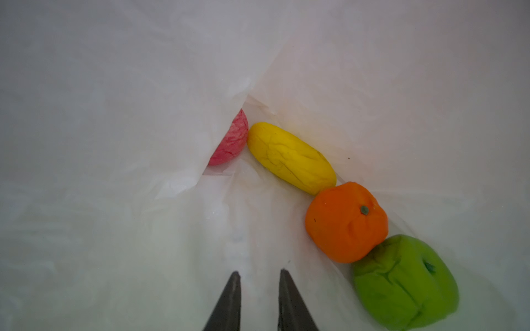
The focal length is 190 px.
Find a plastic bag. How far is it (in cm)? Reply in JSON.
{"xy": [91, 185], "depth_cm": 18.3}
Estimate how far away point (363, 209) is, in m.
0.17
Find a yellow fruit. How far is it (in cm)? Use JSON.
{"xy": [284, 154], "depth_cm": 22.2}
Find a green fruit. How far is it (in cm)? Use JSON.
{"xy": [405, 286], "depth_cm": 15.2}
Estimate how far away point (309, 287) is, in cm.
18.7
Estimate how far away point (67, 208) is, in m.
0.17
